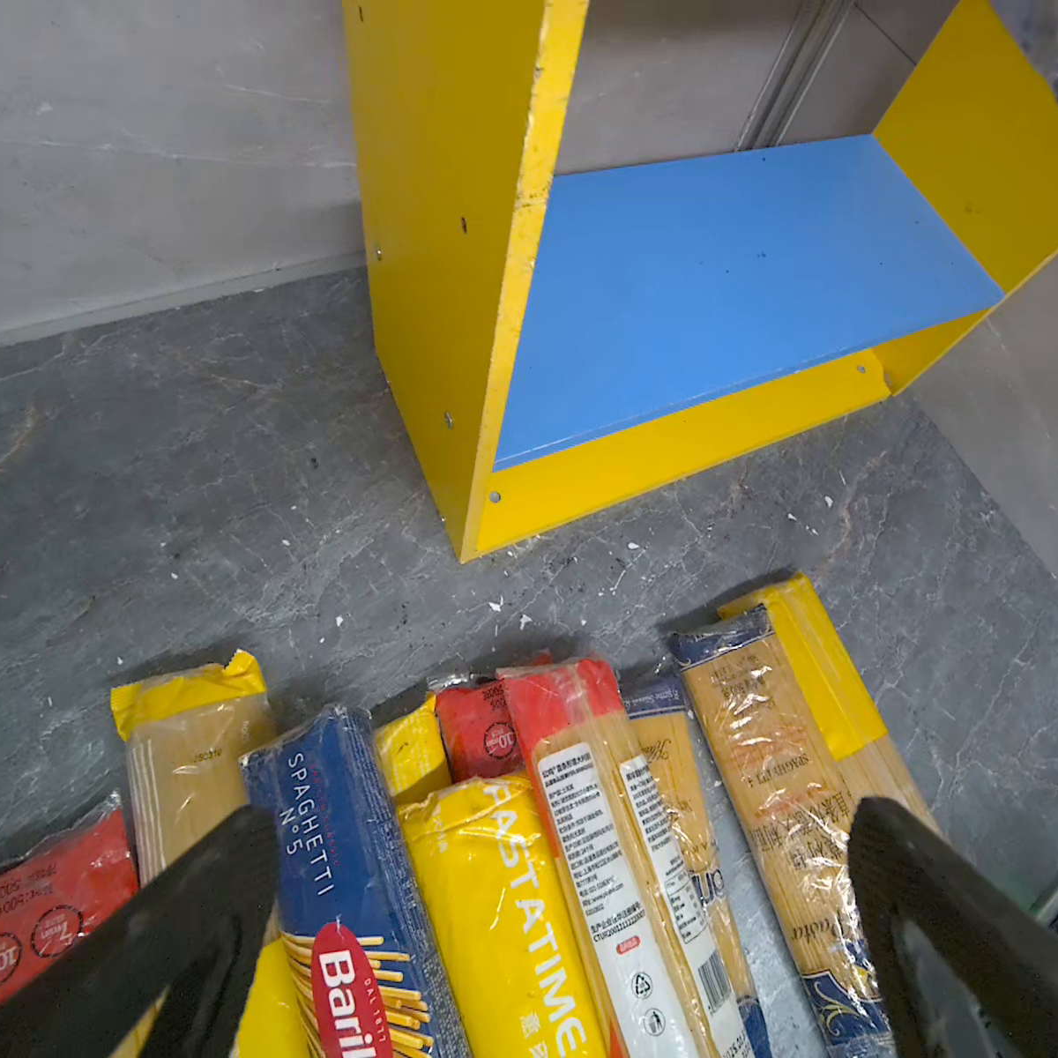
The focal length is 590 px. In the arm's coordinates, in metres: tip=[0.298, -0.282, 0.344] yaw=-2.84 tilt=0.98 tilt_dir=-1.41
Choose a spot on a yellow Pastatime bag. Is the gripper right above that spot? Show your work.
Yellow Pastatime bag: pixel (476, 839)
Spot straight below the gripper: (461, 849)
Gap right in the image ≈ 0.008 m
Gap up in the image ≈ 0.005 m
Image right, in the arm's axes = (cos(yaw), sin(yaw)) = (cos(-2.84), sin(-2.84)) = (-0.955, -0.297)
Image up, in the arm's axes = (-sin(yaw), cos(yaw)) = (0.297, -0.955)
Move = gap right × image right + gap up × image up = 0.008 × (-0.955, -0.297) + 0.005 × (0.297, -0.955) = (-0.006, -0.007) m
Goal = tip + move = (0.298, -0.282) + (-0.006, -0.007) = (0.292, -0.289) m
Distance to move = √((-0.006)² + (-0.007)²) = 0.009 m
Lined up (within 0.02 m)? 0.009 < 0.02, so yes
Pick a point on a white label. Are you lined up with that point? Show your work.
White label: pixel (623, 938)
Spot straight below the gripper: (461, 849)
Gap right in the image ≈ 0.087 m
Gap up in the image ≈ -0.040 m
Image right, in the arm's axes = (cos(yaw), sin(yaw)) = (cos(-2.84), sin(-2.84)) = (-0.955, -0.297)
Image up, in the arm's axes = (-sin(yaw), cos(yaw)) = (0.297, -0.955)
Move = gap right × image right + gap up × image up = 0.087 × (-0.955, -0.297) + (-0.040) × (0.297, -0.955) = (-0.095, 0.012) m
Goal = tip + move = (0.298, -0.282) + (-0.095, 0.012) = (0.203, -0.270) m
Distance to move = √((-0.095)² + 0.012²) = 0.096 m
Lined up (within 0.02 m)? 0.096 ≥ 0.02, so no
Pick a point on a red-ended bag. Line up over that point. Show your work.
Red-ended bag: pixel (12, 916)
Spot straight below the gripper: (461, 849)
Gap right in the image ≈ -0.220 m
Gap up in the image ≈ -0.026 m
Image right, in the arm's axes = (cos(yaw), sin(yaw)) = (cos(-2.84), sin(-2.84)) = (-0.955, -0.297)
Image up, in the arm's axes = (-sin(yaw), cos(yaw)) = (0.297, -0.955)
Move = gap right × image right + gap up × image up = -0.220 × (-0.955, -0.297) + (-0.026) × (0.297, -0.955) = (0.202, 0.090) m
Goal = tip + move = (0.298, -0.282) + (0.202, 0.090) = (0.500, -0.192) m
Distance to move = √(0.202² + 0.090²) = 0.221 m
Already lined up (within 0.02 m)? 0.221 ≥ 0.02, so no
